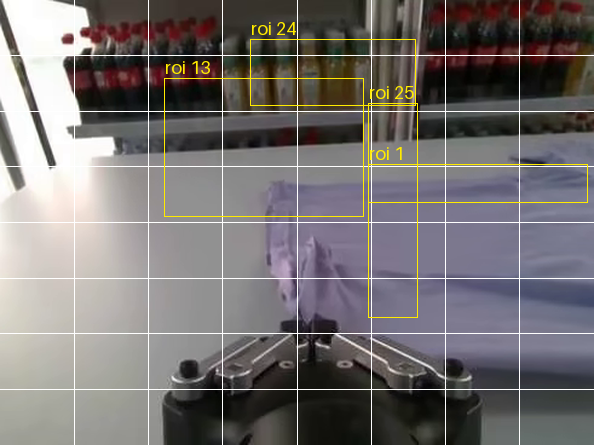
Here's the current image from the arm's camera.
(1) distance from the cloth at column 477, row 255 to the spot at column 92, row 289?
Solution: around 32.3 centimetres
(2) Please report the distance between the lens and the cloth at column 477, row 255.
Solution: around 33.0 centimetres
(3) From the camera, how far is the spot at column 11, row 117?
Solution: around 175.7 centimetres
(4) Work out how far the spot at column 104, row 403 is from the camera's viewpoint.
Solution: around 23.2 centimetres
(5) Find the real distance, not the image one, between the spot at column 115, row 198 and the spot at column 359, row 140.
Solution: around 103.5 centimetres
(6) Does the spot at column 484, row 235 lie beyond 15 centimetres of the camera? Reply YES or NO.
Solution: YES
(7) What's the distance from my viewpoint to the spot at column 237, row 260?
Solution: around 36.5 centimetres
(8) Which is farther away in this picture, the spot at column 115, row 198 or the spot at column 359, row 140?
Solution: the spot at column 359, row 140
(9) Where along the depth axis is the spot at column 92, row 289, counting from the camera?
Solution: around 32.9 centimetres
